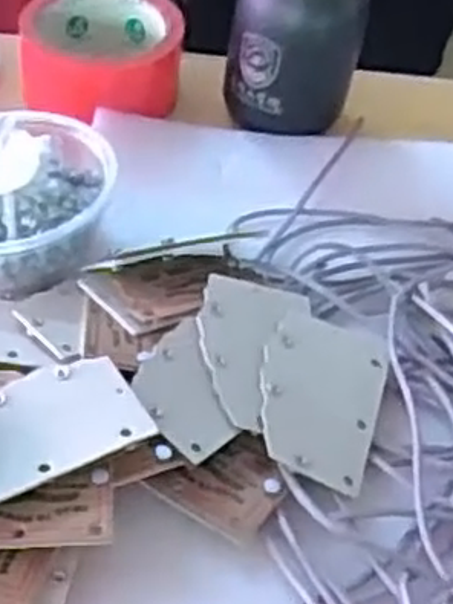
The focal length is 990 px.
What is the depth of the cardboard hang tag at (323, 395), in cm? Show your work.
Opposite edges: (335, 324), (299, 474)
True size ≈ 6.8 cm
Size in pixels = √((335 - 299)² + (474 - 324)²) = 154 px
Depth = focal length × true size / size in pixels = 990 × 6.8 / 154 = 43.7 cm
